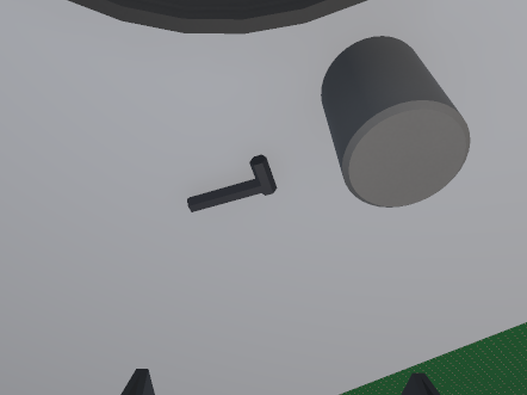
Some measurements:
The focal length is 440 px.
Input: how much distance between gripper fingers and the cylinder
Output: 2.8 inches.
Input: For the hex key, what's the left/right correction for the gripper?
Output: 0.5 inches to the left.
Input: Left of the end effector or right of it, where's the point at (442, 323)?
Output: Right.
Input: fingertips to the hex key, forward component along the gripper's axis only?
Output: 3.0 inches.
